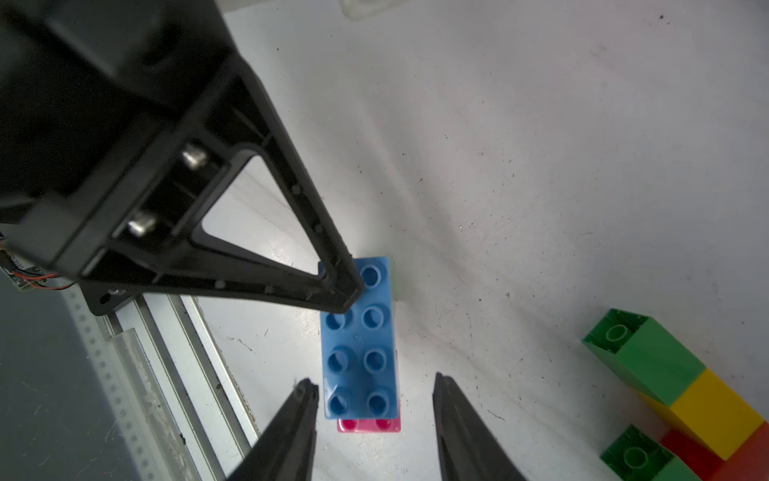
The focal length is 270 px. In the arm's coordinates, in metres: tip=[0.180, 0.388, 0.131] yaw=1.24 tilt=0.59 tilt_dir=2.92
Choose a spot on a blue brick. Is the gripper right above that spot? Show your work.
Blue brick: at (356, 333)
Where the gripper would land: (380, 375)
Offset right in the image: about -0.010 m
Offset up in the image: about 0.016 m
Image right, in the arm's axes = (cos(yaw), sin(yaw)) = (cos(1.24), sin(1.24)) = (0.325, 0.946)
Image up, in the arm's axes = (-sin(yaw), cos(yaw)) = (-0.946, 0.325)
Move = offset right * image right + offset up * image up = -0.010 * (0.325, 0.946) + 0.016 * (-0.946, 0.325) = (-0.018, -0.004) m
Goal = tip + move = (0.180, 0.388) + (-0.018, -0.004) = (0.162, 0.384) m
Distance to move = sqrt((-0.018)^2 + (-0.004)^2) = 0.018 m
Lined up (within 0.02 m)? 0.018 < 0.02, so yes
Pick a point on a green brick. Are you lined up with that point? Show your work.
Green brick: at (629, 339)
Where the gripper would land: (380, 375)
Offset right in the image: about 0.148 m
Offset up in the image: about 0.003 m
Image right, in the arm's axes = (cos(yaw), sin(yaw)) = (cos(1.24), sin(1.24)) = (0.325, 0.946)
Image up, in the arm's axes = (-sin(yaw), cos(yaw)) = (-0.946, 0.325)
Move = offset right * image right + offset up * image up = 0.148 * (0.325, 0.946) + 0.003 * (-0.946, 0.325) = (0.045, 0.141) m
Goal = tip + move = (0.180, 0.388) + (0.045, 0.141) = (0.225, 0.529) m
Distance to move = sqrt(0.045^2 + 0.141^2) = 0.148 m
Lined up (within 0.02 m)? 0.148 >= 0.02, so no
